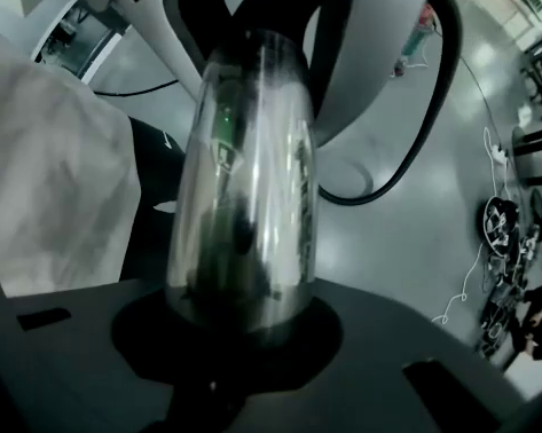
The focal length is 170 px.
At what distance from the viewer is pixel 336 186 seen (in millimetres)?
914

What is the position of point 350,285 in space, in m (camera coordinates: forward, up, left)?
(0.976, -0.395, -0.449)

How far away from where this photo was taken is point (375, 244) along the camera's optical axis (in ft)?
3.095

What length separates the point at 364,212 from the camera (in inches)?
36.42

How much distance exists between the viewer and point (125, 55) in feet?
2.670

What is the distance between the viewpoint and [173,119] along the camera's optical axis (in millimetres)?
896

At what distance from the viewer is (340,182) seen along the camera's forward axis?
91.1 cm

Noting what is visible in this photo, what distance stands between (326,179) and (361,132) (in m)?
0.340

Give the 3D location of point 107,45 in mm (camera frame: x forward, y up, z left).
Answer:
(714, 1749, 1643)

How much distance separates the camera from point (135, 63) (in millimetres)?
831

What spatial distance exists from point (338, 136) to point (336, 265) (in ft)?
2.263

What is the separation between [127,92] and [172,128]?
68.3 cm

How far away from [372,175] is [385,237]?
343 mm

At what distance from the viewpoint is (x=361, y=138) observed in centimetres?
87.5

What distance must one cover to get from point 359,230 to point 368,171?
319mm

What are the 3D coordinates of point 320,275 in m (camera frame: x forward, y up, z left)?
(0.976, -0.326, -0.274)

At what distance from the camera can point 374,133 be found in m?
0.868

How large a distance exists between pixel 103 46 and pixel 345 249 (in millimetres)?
2837
